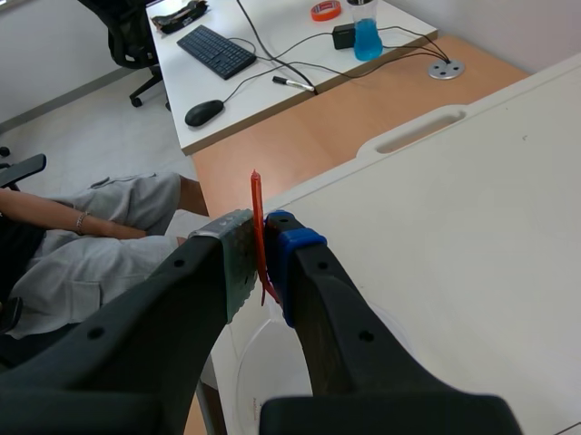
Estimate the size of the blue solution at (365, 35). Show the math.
Real size ≈ 9.0 cm
Opposite edges: (363, 19), (370, 59)
Apparent size = √((370 − 363)² + (59 − 19)²) = 41 px
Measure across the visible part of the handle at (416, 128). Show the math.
Real size ≈ 12.9 cm
Opposite edges: (357, 156), (466, 106)
Apparent size = √((466 − 357)² + (156 − 106)²) = 120 px
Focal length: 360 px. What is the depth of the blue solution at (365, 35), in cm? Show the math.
Depth = focal length × real size / apparent size = 360 × 9.0 / 41 = 79.0 cm
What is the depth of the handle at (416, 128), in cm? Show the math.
Depth = focal length × real size / apparent size = 360 × 12.9 / 120 = 38.7 cm
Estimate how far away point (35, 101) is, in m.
2.812
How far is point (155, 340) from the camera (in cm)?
7.2
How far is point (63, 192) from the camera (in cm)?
215.5
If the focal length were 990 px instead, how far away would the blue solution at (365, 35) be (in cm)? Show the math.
Depth = focal length × real size / apparent size = 990 × 9.0 / 41 = 217.3 cm
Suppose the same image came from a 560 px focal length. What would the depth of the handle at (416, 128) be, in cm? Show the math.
Depth = focal length × real size / apparent size = 560 × 12.9 / 120 = 60.2 cm
